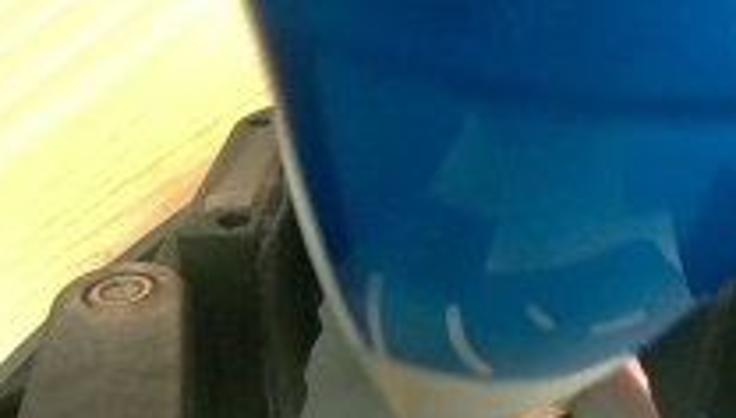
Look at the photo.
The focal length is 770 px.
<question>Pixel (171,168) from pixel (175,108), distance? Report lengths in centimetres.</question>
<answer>1.6 centimetres</answer>
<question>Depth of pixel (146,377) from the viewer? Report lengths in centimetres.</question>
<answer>6.3 centimetres</answer>
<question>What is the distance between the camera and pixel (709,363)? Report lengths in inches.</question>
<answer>3.1 inches</answer>
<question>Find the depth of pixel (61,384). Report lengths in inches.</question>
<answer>2.5 inches</answer>
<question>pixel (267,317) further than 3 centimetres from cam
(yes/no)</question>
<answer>yes</answer>
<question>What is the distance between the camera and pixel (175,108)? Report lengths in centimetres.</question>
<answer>20.2 centimetres</answer>
